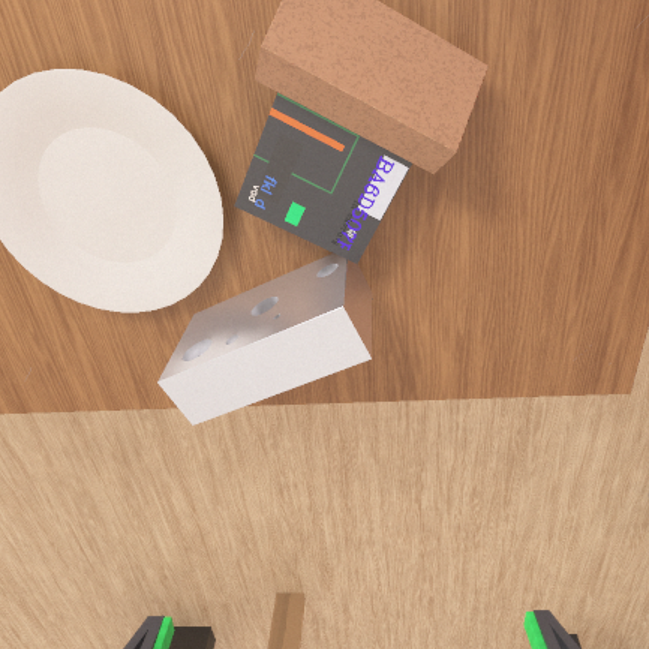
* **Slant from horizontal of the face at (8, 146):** 21°
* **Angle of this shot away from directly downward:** 31°
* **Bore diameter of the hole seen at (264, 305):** 1 inch
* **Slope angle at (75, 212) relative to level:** 0°
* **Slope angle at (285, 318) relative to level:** 90°
